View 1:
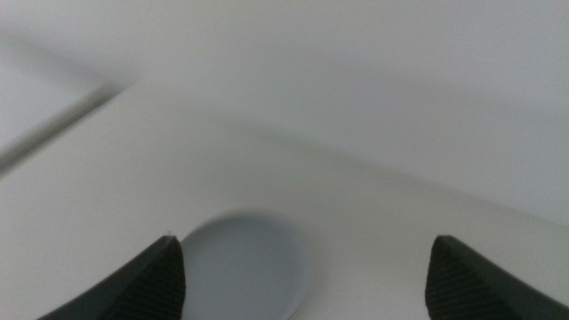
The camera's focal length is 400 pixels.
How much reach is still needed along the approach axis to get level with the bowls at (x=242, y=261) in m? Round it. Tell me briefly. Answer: Still 0.36 m.
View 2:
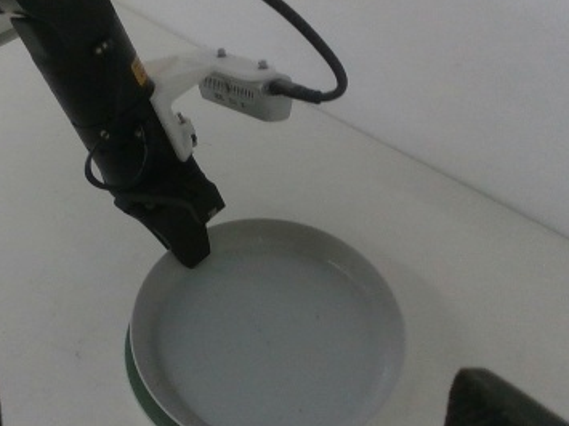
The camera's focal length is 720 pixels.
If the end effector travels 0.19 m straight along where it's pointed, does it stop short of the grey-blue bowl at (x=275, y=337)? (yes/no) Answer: yes
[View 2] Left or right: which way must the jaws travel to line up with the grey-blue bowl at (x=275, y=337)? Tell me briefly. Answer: I'm going with right.
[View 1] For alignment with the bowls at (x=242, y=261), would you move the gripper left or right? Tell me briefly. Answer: From what I can see, left.
